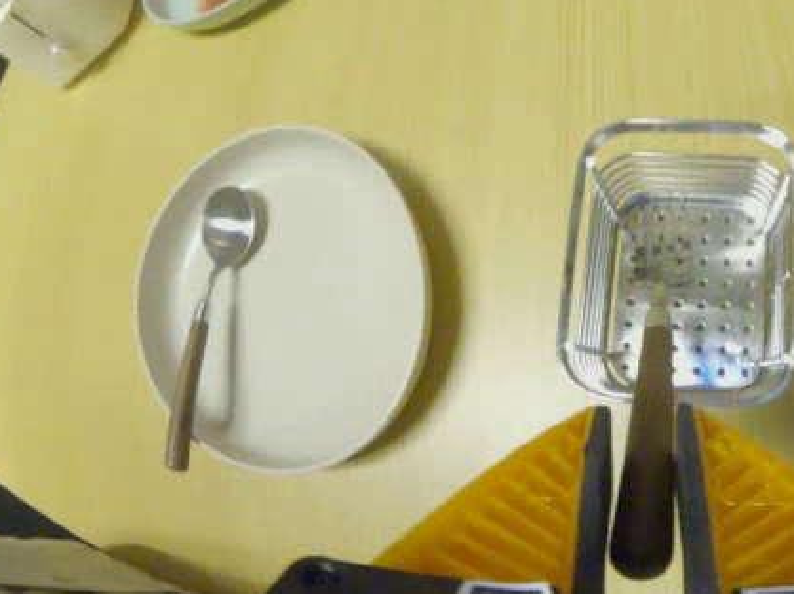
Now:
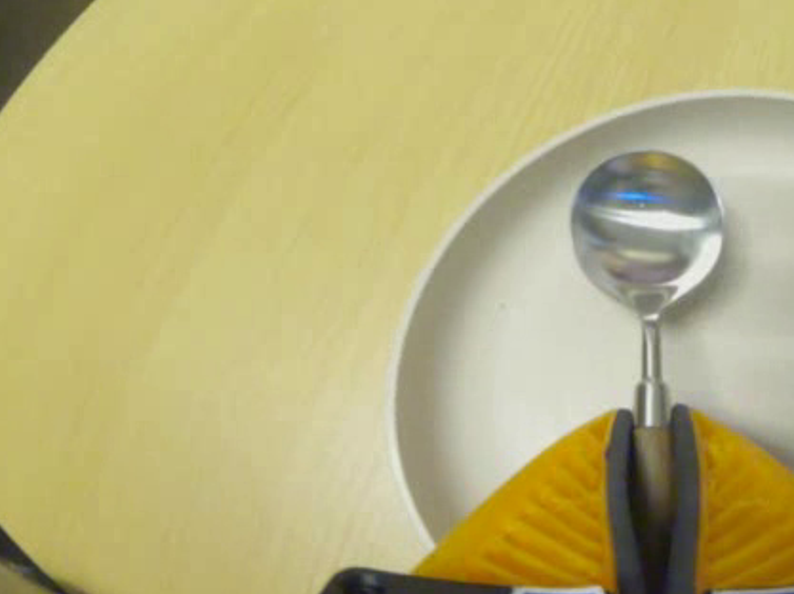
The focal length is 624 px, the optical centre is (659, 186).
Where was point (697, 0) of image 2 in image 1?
[267, 57]
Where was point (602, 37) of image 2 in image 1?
[219, 105]
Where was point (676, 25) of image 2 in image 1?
[254, 82]
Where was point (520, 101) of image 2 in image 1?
[186, 164]
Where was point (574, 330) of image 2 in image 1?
[216, 290]
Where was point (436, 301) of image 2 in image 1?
[155, 293]
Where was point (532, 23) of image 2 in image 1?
[187, 107]
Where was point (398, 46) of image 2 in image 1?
[132, 145]
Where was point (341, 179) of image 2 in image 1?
[125, 238]
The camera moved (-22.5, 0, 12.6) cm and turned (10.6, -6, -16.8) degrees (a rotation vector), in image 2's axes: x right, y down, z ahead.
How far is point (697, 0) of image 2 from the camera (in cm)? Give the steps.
In image 1: (267, 57)
Lens distortion: too large to triangulate
Estimated depth ≈ 29.2 cm
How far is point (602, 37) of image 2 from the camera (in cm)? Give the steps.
In image 1: (219, 105)
Lens distortion: too large to triangulate
Estimated depth ≈ 27.9 cm
